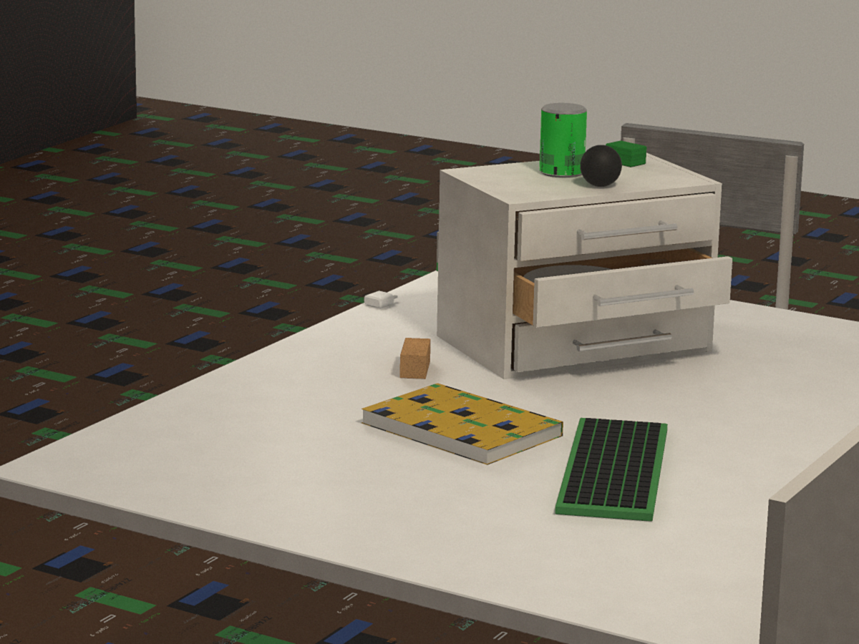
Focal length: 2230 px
The camera depth at pixel column 46, row 260 is 7.03 metres.
The segment joining the keyboard near column 613, row 469 and the can near column 562, row 139 has a length of 0.70 metres.
The vector from the block near column 630, row 153 to the ball near column 600, row 165 has a length of 0.18 metres.
The range from the camera to the can near column 562, row 139 is 3.58 metres.
Out of the block near column 630, row 153 and the keyboard near column 613, row 469, the one further from the camera is the block.
